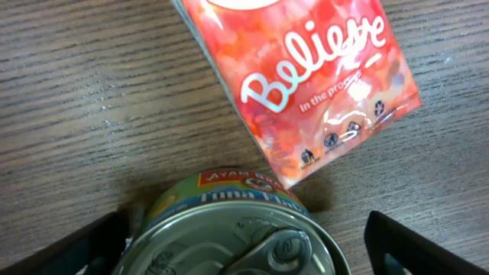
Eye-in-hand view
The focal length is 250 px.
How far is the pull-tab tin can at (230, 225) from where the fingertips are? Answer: Around 0.9 in
